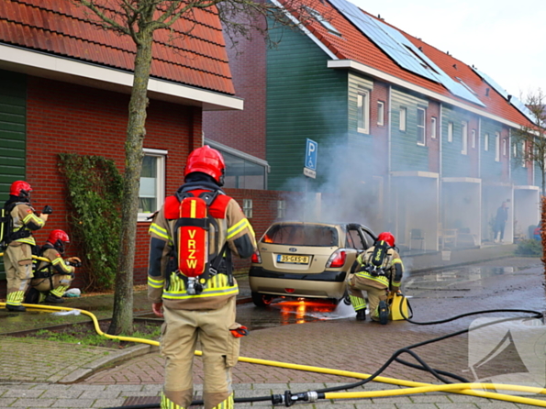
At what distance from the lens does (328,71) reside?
2117cm

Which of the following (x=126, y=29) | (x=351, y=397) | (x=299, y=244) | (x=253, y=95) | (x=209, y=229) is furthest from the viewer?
(x=253, y=95)

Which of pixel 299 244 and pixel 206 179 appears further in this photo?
pixel 299 244

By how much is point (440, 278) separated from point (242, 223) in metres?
12.4

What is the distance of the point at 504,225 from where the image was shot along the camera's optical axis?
1222 inches

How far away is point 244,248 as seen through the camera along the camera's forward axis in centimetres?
425

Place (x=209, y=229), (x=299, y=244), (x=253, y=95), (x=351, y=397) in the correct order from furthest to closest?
(x=253, y=95) → (x=299, y=244) → (x=351, y=397) → (x=209, y=229)

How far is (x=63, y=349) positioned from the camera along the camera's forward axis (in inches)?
265

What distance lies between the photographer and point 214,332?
4127 millimetres

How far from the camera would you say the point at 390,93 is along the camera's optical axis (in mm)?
23173

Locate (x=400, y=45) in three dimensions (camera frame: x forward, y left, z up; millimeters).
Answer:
(28146, -5371, 6705)

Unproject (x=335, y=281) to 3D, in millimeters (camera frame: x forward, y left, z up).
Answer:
(10109, -942, -1171)

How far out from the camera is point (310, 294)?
10.2 meters

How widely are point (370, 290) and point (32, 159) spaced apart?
5.99 m

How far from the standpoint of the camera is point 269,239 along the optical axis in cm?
1069

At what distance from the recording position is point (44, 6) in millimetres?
10692

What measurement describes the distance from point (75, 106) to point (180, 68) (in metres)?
2.14

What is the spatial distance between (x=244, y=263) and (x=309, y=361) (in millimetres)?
9398

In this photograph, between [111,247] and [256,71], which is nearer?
[111,247]

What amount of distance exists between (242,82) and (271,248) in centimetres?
1361

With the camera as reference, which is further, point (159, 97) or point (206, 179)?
point (159, 97)

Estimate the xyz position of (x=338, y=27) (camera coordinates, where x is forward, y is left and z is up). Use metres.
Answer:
(22.57, -2.20, 5.95)

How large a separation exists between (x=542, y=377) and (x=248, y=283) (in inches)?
335
